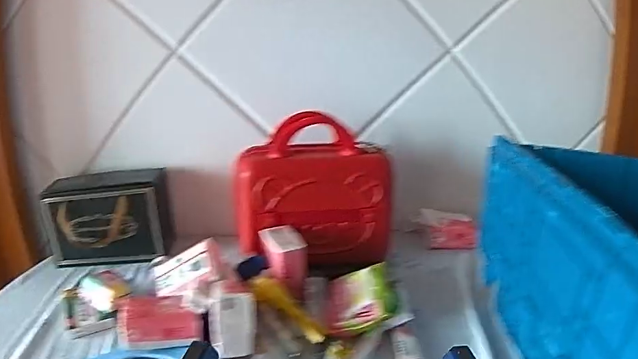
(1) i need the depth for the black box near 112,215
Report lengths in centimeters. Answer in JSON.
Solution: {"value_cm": 77.5}
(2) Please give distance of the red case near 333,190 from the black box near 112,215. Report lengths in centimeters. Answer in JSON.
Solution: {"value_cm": 44.8}
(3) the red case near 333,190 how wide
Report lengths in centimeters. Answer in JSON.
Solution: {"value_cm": 27.7}
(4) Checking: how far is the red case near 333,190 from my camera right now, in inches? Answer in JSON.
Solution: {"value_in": 29.0}
